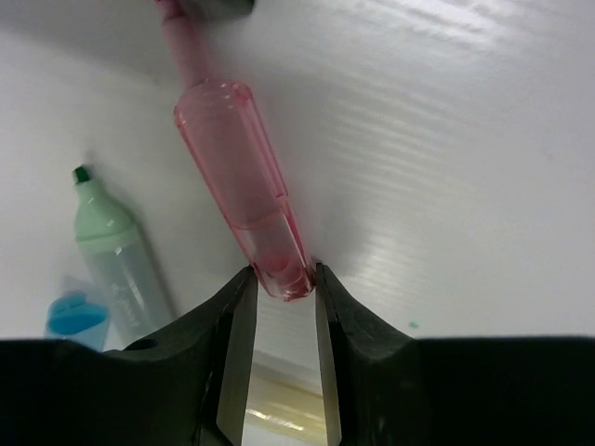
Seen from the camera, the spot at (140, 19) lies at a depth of one hundred sixteen millimetres.
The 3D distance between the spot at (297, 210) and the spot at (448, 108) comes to sixty-four millimetres.
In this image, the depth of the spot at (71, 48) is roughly one hundred twenty millimetres.
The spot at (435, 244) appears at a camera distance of one hundred forty-six millimetres.
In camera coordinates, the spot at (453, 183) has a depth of one hundred thirty-six millimetres.
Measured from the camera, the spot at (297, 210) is one hundred forty-two millimetres away.
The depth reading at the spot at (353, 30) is one hundred sixteen millimetres.
